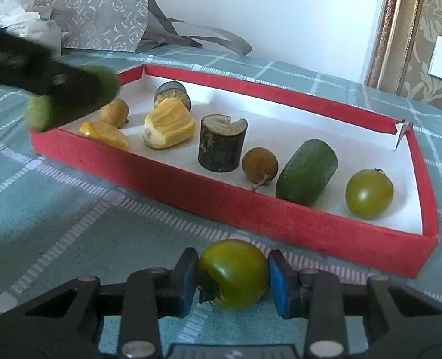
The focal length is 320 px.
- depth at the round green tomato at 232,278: 0.124 meters
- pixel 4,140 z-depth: 0.261 meters
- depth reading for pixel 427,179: 0.204 meters
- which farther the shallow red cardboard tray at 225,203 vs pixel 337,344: the shallow red cardboard tray at 225,203
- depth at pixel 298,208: 0.168 meters
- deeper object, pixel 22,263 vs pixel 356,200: pixel 356,200
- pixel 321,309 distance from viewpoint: 0.072 meters
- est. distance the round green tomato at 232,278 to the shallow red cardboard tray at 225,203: 0.069 meters
